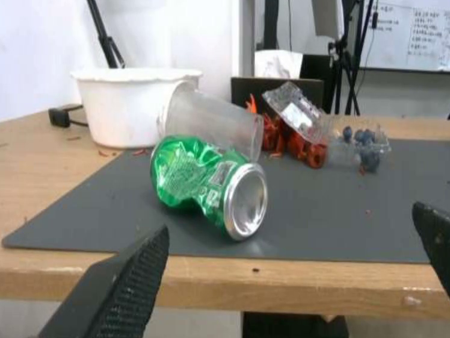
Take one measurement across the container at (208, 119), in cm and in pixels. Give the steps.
True span ~ 14.6 cm
Edge pixels: (165, 107), (262, 134)
Apparent span = sqrt((262 - 165)**2 + (134 - 107)**2) = 101 px
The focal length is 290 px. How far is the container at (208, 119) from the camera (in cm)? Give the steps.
Distance from the camera = focal length * true span / apparent span = 290 * 14.6 / 101 = 41.9 cm
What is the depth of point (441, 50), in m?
2.42
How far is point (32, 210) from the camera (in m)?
0.31
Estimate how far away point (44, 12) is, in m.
0.77
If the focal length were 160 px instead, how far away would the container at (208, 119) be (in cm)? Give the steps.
Distance from the camera = focal length * true span / apparent span = 160 * 14.6 / 101 = 23.1 cm
